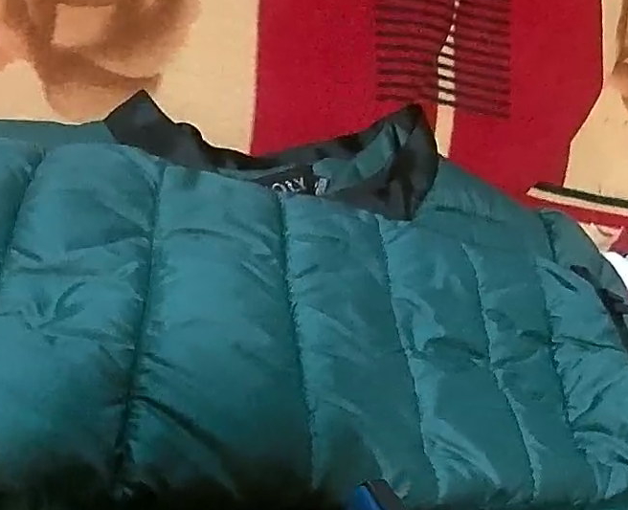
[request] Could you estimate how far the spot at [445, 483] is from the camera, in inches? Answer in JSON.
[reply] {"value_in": 6.9}
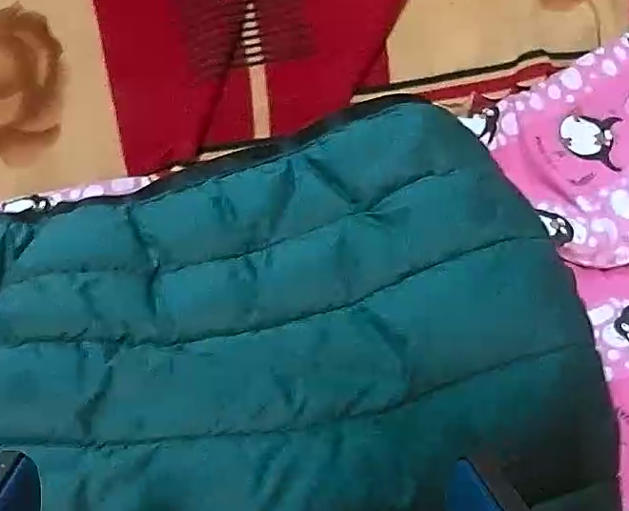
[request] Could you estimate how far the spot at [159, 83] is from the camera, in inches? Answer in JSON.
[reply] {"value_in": 18.2}
